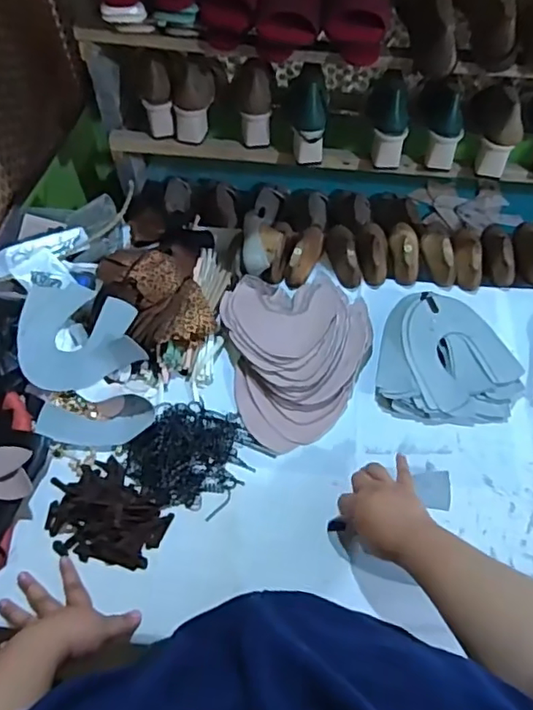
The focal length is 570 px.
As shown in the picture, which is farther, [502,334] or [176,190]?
[176,190]

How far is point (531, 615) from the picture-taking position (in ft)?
1.466

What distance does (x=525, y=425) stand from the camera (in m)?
0.822

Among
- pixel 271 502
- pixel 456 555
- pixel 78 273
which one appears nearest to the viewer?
pixel 456 555

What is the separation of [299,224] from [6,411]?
25.07 inches

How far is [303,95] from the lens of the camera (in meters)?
0.940

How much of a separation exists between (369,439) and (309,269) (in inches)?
13.05

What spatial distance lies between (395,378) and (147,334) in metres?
0.374

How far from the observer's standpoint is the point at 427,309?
2.836ft

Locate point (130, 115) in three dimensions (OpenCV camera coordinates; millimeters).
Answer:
(-265, -467, 1098)

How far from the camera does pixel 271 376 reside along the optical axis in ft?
2.738

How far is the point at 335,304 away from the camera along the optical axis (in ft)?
2.974

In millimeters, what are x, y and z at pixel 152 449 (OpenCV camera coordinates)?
(-155, 130, 783)

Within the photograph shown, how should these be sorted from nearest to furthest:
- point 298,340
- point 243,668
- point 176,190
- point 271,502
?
point 243,668
point 271,502
point 298,340
point 176,190

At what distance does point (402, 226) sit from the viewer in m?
1.020

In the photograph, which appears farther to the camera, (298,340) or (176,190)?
(176,190)

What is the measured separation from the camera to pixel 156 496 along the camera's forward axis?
0.762 metres

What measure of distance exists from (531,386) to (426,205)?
0.560 metres

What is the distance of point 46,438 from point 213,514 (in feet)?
0.867

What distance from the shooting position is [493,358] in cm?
85.5

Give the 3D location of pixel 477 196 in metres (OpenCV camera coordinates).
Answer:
(0.480, -0.362, 1.285)

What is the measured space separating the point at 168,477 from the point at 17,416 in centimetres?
24.1

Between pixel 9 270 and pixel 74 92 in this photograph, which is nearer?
pixel 9 270
